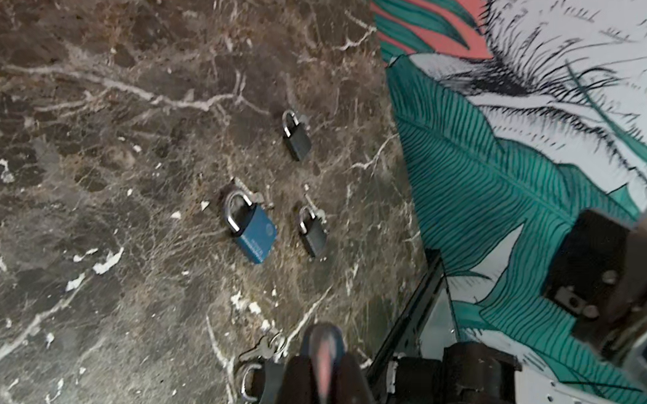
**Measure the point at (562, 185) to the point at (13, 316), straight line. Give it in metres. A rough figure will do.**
0.73

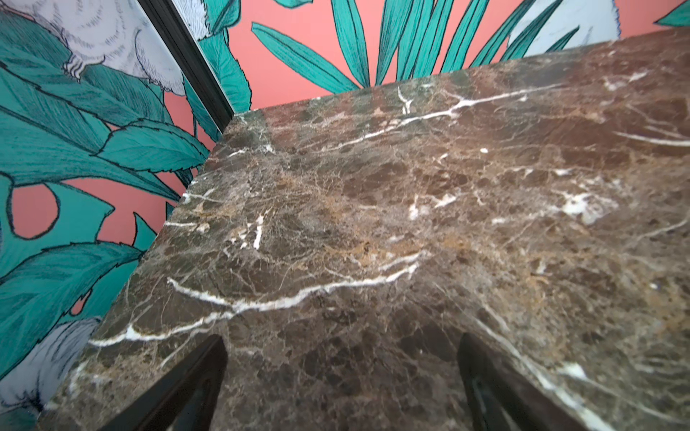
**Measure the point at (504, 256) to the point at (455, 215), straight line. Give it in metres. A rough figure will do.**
0.04

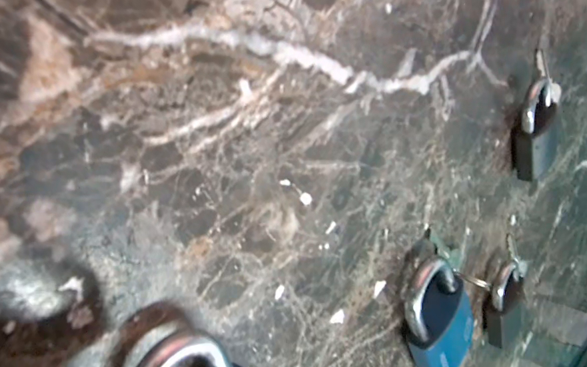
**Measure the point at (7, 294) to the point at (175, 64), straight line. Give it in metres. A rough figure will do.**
0.06

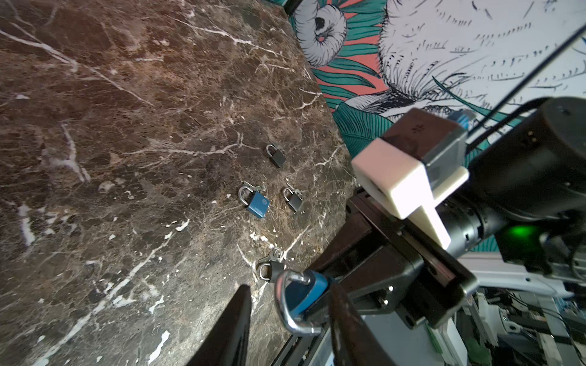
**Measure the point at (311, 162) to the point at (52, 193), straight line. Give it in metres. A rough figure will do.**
0.45

